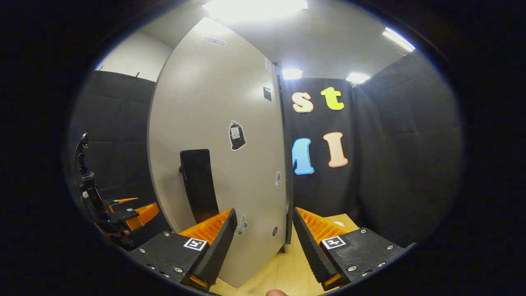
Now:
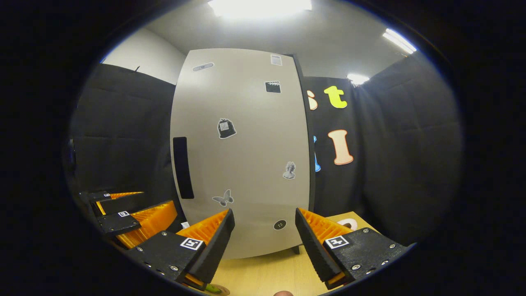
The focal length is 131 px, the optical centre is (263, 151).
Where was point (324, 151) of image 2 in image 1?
[318, 153]
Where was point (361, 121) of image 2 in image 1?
[358, 123]
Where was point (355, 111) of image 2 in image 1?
[352, 113]
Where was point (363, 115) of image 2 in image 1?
[360, 117]
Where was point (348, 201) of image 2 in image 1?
[342, 203]
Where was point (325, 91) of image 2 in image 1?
[322, 92]
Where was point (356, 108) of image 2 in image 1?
[353, 109]
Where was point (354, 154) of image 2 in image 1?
[349, 157]
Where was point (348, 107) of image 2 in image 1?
[345, 109]
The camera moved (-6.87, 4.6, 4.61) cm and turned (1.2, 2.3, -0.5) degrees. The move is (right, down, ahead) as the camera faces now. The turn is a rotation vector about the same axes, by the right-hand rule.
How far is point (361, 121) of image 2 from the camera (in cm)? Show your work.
Same point in image 1: (358, 123)
Lens distortion: too large to triangulate
Depth ~ 82.7 cm
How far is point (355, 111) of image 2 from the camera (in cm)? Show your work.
Same point in image 1: (352, 113)
Lens distortion: too large to triangulate
Depth ~ 87.3 cm
